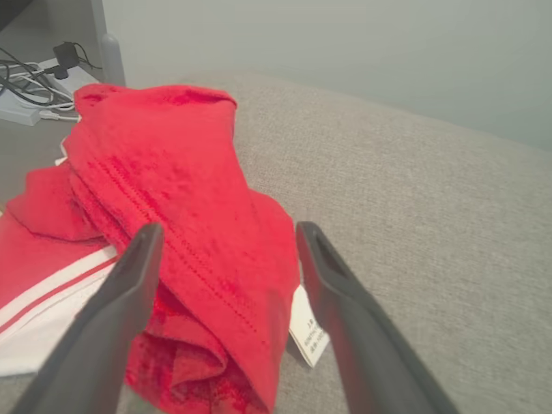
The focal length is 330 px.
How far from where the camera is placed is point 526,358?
0.19 metres

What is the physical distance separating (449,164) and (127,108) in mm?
264

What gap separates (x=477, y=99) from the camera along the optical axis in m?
0.61

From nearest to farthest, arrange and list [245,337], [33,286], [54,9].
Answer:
[245,337] → [33,286] → [54,9]

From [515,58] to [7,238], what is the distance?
2.281 ft

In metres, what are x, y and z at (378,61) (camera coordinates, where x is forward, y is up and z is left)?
(0.595, 0.249, -0.173)

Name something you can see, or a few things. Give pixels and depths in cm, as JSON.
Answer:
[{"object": "power strip", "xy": [4, 108], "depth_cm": 80.3}, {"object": "garment", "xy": [181, 220], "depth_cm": 15.1}]

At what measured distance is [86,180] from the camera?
0.549 ft

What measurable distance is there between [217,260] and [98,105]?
149mm

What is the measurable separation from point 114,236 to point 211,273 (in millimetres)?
65

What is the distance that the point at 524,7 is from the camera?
19.79 inches

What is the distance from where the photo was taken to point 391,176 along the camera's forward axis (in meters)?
0.28

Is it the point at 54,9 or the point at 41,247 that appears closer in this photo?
the point at 41,247

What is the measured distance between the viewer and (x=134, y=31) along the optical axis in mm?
641

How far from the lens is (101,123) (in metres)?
0.20

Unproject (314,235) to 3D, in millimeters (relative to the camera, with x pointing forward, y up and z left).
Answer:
(98, -8, -11)

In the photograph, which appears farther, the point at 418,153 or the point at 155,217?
the point at 418,153

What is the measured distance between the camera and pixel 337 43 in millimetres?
588
